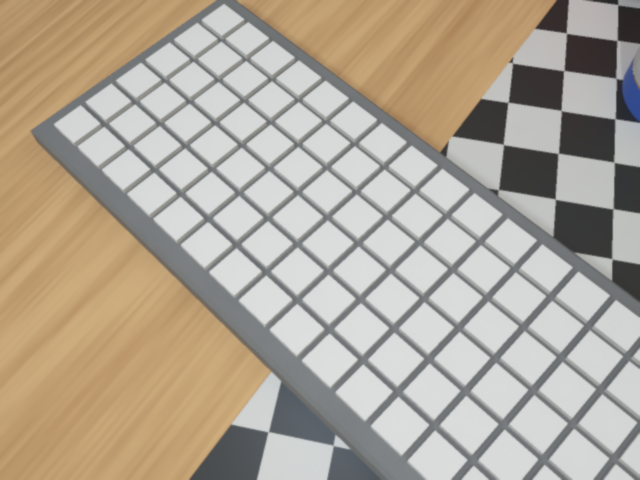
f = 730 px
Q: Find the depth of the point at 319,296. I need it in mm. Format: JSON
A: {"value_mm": 308}
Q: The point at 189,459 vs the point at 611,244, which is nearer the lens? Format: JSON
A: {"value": "point at 189,459"}
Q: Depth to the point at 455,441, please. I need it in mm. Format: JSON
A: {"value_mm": 282}
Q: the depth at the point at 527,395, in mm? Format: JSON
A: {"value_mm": 290}
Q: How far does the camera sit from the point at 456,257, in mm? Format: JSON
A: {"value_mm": 316}
